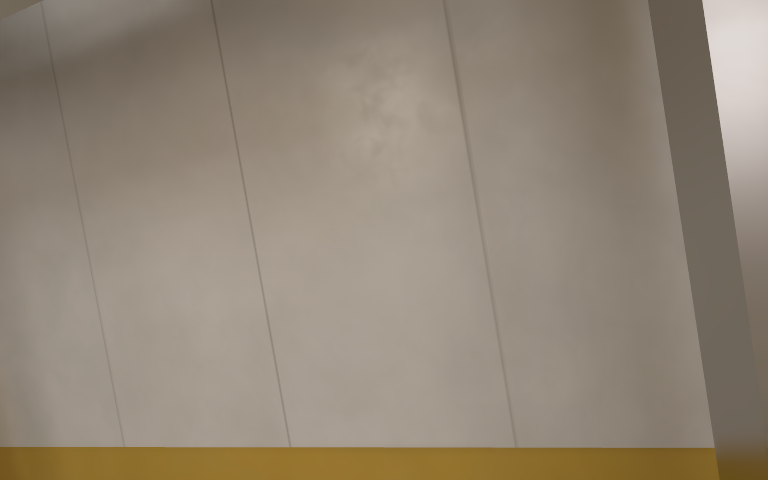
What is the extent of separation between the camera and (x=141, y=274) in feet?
1.975

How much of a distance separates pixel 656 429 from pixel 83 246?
0.674m

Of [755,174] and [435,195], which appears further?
[435,195]

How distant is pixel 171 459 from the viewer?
2.015 ft

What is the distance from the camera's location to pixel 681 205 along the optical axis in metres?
0.291

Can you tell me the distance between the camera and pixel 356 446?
52.2 cm

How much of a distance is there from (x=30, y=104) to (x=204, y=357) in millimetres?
408

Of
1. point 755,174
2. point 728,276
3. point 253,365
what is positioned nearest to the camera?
point 755,174

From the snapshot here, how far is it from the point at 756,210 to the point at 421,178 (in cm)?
29.9

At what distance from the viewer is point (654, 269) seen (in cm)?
41.2

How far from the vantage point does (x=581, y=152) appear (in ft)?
1.387

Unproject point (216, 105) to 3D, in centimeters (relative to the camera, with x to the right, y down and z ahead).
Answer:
(-18.6, -14.9, 54.4)

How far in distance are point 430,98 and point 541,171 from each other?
4.87 inches

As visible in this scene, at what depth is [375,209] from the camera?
49.1 cm

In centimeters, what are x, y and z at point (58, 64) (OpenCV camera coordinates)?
(-41.1, -22.2, 61.8)

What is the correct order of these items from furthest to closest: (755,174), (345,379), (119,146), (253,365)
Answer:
(119,146), (253,365), (345,379), (755,174)

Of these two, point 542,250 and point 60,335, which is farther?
point 60,335

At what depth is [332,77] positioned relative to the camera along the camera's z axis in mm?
495

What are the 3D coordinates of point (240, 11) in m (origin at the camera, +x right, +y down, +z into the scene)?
(-0.153, -0.244, 0.524)

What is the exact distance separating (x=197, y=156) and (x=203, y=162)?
0.42 inches

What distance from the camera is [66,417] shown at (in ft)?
2.195

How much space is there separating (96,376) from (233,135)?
14.84 inches

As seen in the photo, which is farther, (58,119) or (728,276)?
(58,119)
